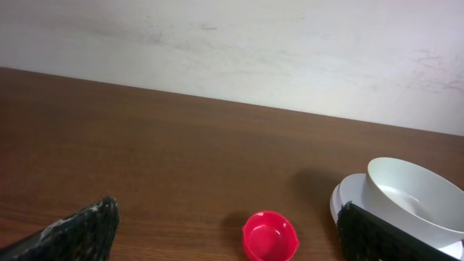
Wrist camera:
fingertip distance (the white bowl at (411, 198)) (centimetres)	34
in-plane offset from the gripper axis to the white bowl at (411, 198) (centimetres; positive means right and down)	[25, 15]
